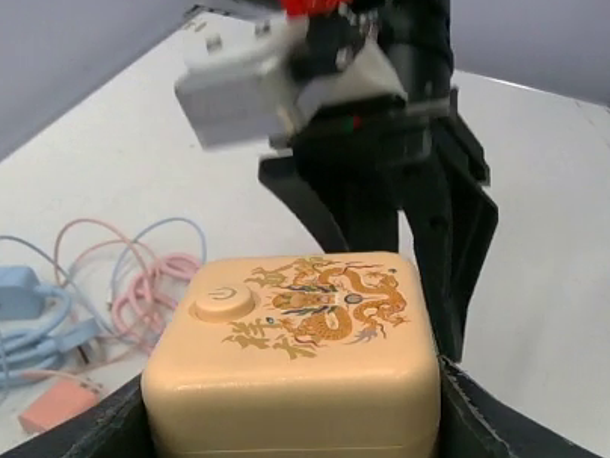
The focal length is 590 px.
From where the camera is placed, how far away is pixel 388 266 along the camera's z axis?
0.444ft

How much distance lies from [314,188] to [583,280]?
0.390 m

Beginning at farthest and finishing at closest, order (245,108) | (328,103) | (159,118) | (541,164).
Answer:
1. (159,118)
2. (541,164)
3. (328,103)
4. (245,108)

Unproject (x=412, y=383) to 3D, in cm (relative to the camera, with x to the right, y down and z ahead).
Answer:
(1.9, 2.7, 10.0)

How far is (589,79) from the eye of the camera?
76.1cm

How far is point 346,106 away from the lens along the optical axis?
0.228 m

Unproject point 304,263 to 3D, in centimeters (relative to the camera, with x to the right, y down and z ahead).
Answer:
(0.0, 0.8, 14.0)

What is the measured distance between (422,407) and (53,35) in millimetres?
792

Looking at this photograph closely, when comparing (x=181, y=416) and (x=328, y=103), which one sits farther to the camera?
(x=328, y=103)

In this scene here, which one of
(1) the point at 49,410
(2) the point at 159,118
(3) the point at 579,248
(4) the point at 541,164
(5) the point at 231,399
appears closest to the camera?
(5) the point at 231,399

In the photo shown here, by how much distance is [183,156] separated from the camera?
2.259 feet

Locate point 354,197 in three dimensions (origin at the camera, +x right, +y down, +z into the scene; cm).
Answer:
(2.1, -1.3, 24.7)

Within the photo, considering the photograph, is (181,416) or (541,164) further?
(541,164)

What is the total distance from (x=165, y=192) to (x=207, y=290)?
1.746ft

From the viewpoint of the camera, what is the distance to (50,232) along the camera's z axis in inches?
24.21

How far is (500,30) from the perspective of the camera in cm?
78.3

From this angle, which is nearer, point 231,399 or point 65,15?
point 231,399

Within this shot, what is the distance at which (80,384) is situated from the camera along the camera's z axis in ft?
1.574

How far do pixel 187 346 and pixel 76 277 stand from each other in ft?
1.632

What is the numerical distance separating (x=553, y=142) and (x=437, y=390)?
2.091 ft

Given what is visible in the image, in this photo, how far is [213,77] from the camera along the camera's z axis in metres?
0.182

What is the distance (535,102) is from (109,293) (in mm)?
547

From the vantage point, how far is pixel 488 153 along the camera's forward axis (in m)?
0.664
